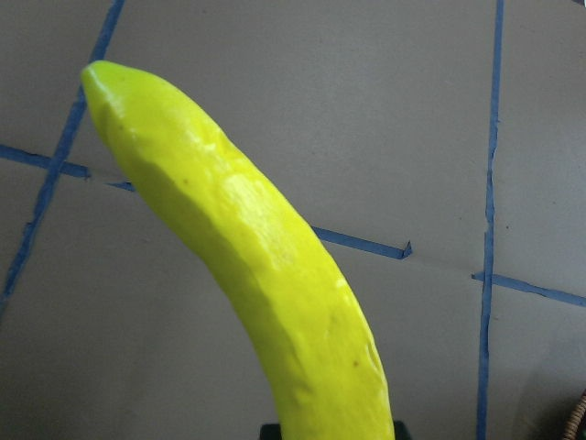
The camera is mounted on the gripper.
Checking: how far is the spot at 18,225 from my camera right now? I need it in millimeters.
314 mm
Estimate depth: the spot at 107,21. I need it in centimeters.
37.5 cm
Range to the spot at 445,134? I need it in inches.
17.4 in
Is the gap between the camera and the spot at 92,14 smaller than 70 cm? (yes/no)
Yes
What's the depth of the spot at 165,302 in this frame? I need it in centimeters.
32.8 cm
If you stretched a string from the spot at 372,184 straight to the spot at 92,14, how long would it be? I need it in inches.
11.6 in
